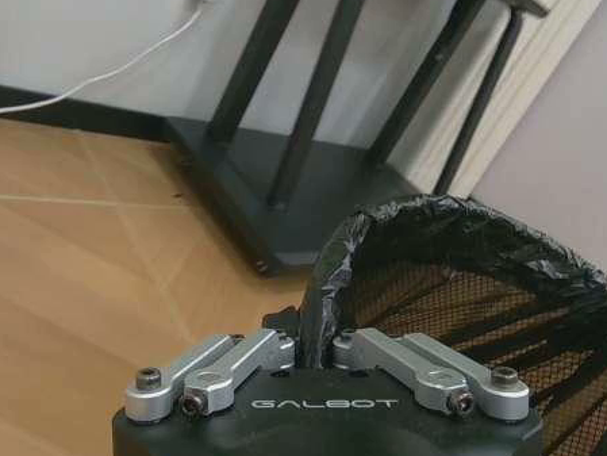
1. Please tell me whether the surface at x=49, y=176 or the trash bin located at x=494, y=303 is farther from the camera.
The surface at x=49, y=176
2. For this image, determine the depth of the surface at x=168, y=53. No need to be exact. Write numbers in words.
One hundred centimetres
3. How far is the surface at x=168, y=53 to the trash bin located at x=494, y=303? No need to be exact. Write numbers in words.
Eighty-eight centimetres
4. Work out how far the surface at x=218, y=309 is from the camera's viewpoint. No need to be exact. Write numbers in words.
Seventy-eight centimetres
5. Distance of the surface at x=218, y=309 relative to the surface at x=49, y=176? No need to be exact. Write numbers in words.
Thirty-five centimetres
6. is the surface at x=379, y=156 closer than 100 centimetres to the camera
No
